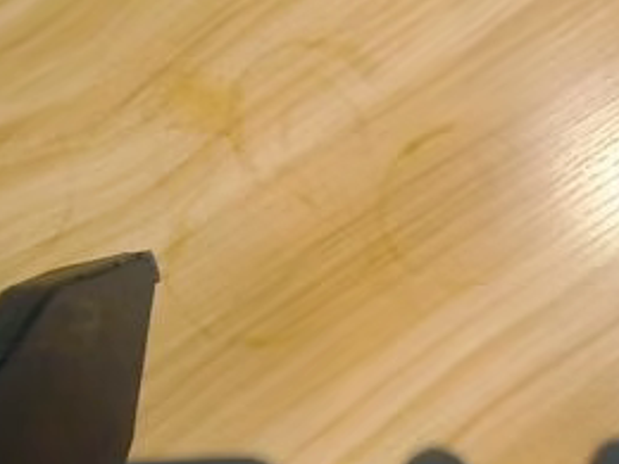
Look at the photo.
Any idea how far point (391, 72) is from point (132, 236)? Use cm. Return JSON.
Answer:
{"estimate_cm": 10.7}
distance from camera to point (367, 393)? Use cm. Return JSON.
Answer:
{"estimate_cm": 25.4}
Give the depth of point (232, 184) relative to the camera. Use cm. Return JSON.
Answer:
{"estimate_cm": 25.6}
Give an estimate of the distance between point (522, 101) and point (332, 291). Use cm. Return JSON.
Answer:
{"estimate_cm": 9.7}
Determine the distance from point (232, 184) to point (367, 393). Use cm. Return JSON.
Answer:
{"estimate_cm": 8.9}
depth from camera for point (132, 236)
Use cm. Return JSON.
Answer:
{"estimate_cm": 25.7}
